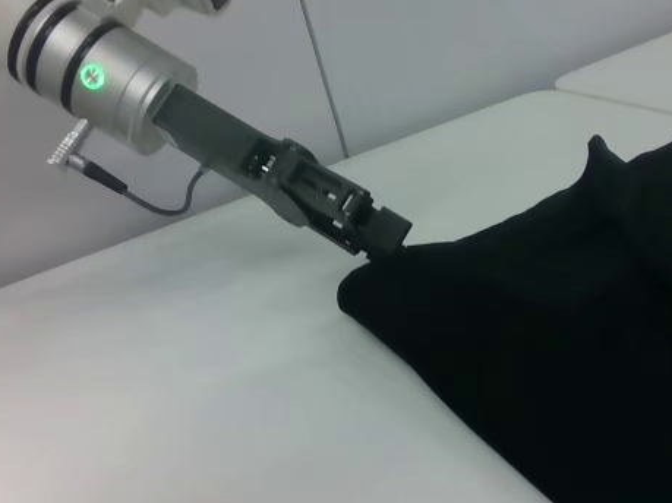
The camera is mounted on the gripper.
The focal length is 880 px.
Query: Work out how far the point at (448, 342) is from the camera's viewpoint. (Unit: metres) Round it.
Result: 0.44 m
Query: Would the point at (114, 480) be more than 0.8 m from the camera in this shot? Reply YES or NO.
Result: NO
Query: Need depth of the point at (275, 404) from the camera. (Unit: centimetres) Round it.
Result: 45 cm
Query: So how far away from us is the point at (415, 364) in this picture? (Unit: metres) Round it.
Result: 0.43 m
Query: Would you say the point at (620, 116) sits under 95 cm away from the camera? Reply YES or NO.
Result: YES
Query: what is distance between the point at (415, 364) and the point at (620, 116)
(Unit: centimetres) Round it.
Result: 36 cm
